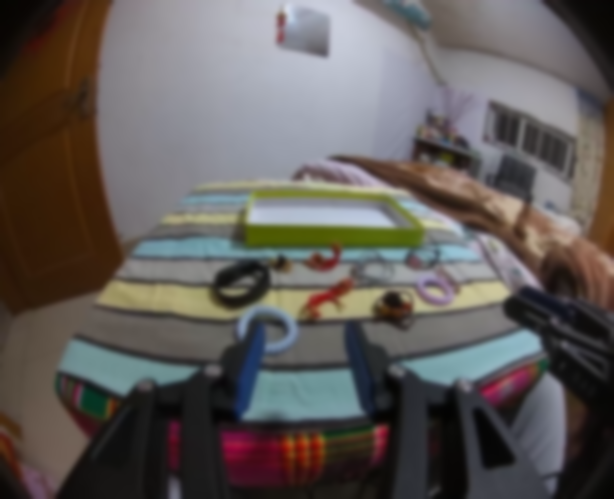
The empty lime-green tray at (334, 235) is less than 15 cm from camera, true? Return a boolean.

false

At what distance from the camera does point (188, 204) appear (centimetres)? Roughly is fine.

45 cm

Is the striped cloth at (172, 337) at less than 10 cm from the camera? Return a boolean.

false

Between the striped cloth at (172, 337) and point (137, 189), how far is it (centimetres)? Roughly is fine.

128 cm

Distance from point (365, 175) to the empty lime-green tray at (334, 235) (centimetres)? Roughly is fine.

54 cm

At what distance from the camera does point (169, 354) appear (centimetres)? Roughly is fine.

17 cm

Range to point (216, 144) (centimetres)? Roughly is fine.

119 cm

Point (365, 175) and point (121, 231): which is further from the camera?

point (121, 231)

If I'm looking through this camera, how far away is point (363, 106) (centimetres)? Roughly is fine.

158 cm

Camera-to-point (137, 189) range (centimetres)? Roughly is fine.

104 cm

